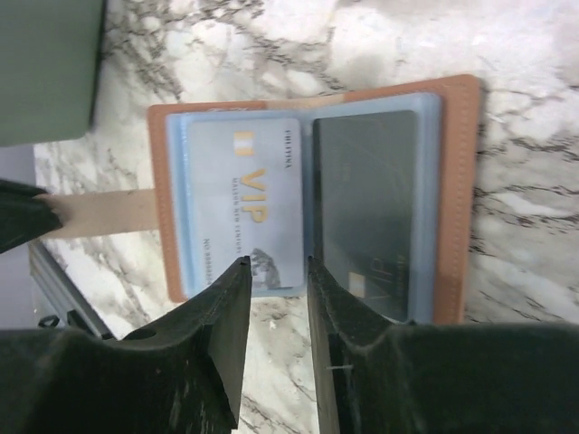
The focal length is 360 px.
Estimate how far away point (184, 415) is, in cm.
6.3
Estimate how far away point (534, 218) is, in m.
0.124
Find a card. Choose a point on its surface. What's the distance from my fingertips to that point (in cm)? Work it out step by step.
Where the fingertips would meet: at (278, 266), depth ~ 14.9 cm
Card: at (244, 165), depth ~ 16.8 cm
Ahead = object depth - fingertip depth = 16.8 - 14.9 = 1.9 cm
Right of the fingertips ~ -1.7 cm
Down from the fingertips ~ -4.5 cm
Distance = sqrt(ahead**2 + right**2 + down**2) = sqrt(1.9**2 + (-1.7)**2 + (-4.5)**2) = 5.2 cm
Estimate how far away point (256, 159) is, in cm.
16.8
